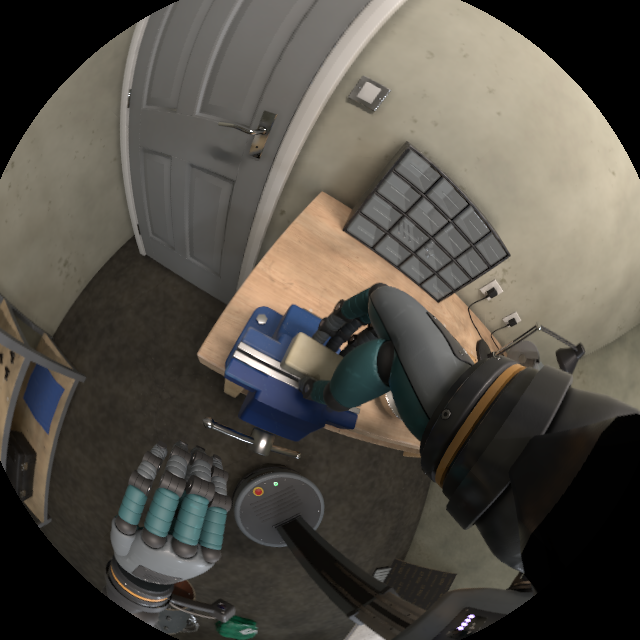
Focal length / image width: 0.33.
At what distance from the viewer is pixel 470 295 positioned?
0.729 meters

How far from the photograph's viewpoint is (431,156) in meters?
0.407

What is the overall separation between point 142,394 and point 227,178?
1.095m

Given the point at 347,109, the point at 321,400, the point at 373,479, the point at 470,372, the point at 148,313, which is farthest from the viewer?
the point at 373,479

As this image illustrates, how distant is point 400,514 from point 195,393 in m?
1.719

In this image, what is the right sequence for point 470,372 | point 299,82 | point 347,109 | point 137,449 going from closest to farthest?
point 470,372
point 299,82
point 347,109
point 137,449

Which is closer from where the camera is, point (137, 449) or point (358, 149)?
point (358, 149)

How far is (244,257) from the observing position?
0.817m

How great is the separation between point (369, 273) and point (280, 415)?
0.428 m

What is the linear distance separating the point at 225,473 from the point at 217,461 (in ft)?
0.048

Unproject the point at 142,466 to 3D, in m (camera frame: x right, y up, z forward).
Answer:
(-0.117, -0.096, 0.078)

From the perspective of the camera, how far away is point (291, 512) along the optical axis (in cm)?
68.6

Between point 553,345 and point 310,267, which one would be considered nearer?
point 310,267

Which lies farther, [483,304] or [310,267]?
[483,304]

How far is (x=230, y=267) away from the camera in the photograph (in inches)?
36.03

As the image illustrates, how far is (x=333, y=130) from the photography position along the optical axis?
0.434m

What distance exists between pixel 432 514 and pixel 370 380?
2.051 m

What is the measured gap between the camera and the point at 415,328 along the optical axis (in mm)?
90

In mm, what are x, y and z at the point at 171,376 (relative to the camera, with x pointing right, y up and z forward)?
(-794, -302, 905)

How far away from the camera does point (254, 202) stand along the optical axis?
1.977ft

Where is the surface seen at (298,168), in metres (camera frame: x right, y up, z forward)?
(-0.070, 0.497, 0.565)

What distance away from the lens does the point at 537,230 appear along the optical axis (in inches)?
15.38

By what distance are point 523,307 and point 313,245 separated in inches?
37.82
